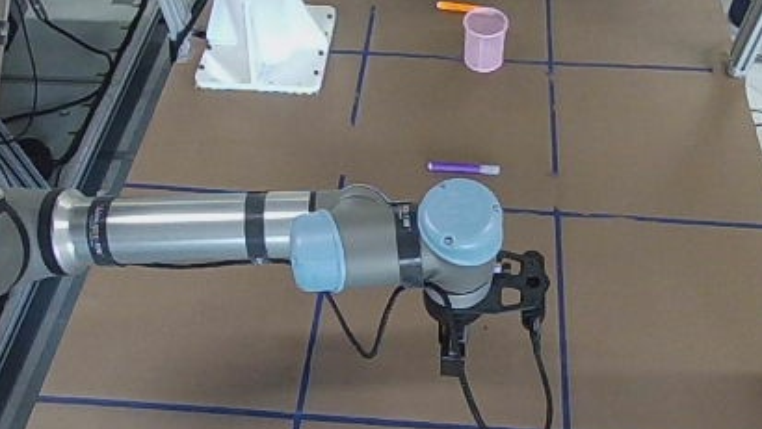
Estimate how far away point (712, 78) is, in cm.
144.3
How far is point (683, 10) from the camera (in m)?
1.57
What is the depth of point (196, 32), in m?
1.45
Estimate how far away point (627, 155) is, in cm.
132.2
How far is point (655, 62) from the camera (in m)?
1.47
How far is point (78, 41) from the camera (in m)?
2.56
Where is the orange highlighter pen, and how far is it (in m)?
(441, 4), 1.571 m
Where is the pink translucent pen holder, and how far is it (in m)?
(486, 38), 1.395 m
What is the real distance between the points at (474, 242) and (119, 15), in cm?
257.3
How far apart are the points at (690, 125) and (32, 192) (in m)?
1.15
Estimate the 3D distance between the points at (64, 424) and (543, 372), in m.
0.72
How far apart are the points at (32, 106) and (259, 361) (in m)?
1.78
